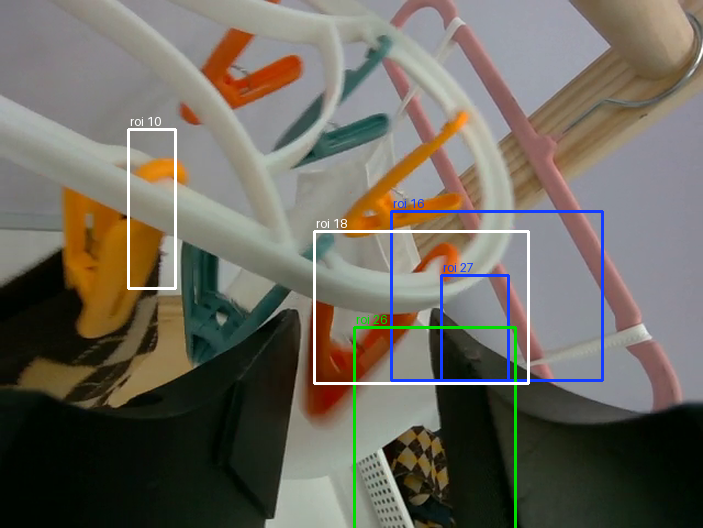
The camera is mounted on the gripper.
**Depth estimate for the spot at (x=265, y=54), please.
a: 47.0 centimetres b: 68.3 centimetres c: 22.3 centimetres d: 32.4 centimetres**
a

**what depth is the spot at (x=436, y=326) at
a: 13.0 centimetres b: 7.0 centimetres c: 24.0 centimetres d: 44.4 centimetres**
a

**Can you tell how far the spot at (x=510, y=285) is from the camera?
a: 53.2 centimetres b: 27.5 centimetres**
b

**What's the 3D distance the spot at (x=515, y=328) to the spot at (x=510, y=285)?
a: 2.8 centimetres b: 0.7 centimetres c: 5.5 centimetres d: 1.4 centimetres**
a

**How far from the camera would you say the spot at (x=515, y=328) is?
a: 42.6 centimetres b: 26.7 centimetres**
b

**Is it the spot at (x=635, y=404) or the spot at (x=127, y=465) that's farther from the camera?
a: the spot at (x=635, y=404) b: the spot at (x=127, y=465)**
a

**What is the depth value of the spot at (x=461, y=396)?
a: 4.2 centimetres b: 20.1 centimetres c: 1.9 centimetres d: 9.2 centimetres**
d

